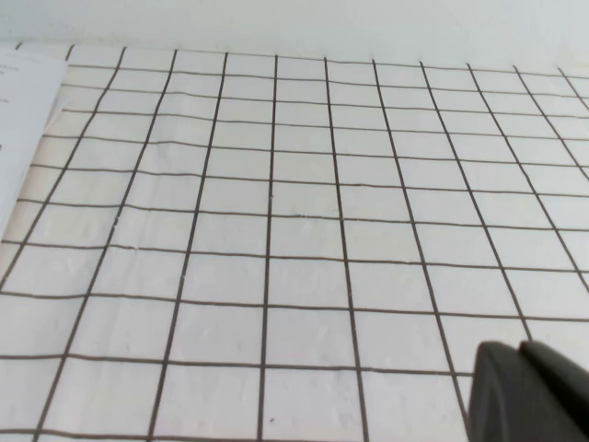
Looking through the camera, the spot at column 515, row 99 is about fifty-three centimetres away.
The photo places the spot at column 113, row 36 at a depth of fifty-four centimetres.
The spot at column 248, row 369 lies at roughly twenty-eight centimetres from the camera.
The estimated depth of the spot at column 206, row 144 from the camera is forty-three centimetres.
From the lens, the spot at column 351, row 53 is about fifty-six centimetres away.
